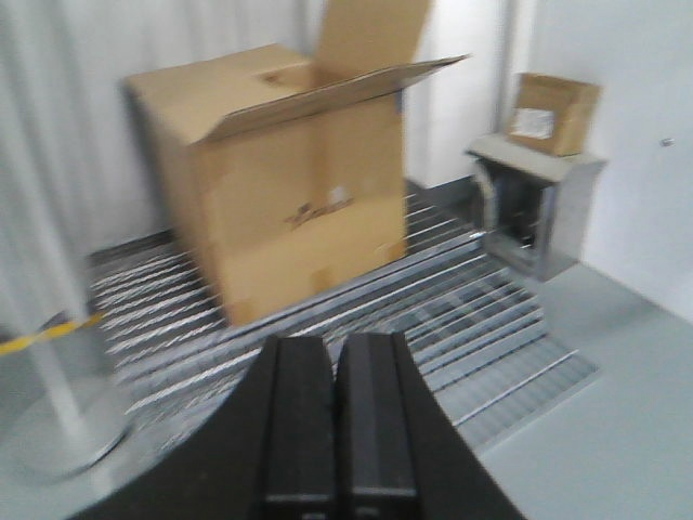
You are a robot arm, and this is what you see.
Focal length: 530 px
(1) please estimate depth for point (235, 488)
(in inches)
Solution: Maybe 2.9 inches.
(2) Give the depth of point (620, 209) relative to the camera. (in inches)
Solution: About 60.3 inches from the camera.
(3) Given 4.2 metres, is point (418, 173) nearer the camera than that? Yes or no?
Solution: yes
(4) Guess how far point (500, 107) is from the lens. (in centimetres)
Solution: The depth is 189.2 centimetres.
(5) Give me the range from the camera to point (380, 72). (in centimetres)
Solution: Approximately 88.7 centimetres.
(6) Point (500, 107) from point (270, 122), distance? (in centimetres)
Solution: About 115.8 centimetres.
